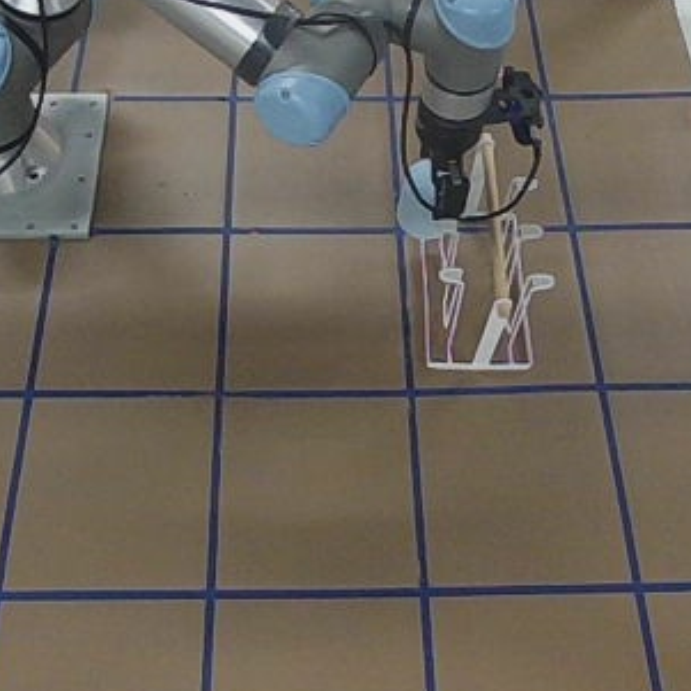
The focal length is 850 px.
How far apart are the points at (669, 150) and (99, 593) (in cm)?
98.3
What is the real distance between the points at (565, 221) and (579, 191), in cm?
6.2
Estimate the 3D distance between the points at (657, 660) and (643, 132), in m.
0.728
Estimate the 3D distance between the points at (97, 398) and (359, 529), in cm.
36.1
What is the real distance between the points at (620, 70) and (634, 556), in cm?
74.5
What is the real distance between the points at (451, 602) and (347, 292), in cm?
40.7
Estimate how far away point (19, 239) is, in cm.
117.7
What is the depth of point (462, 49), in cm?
77.6
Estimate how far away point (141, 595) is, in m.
0.946
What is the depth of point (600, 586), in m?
0.946
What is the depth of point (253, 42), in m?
0.728
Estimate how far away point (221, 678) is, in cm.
90.6
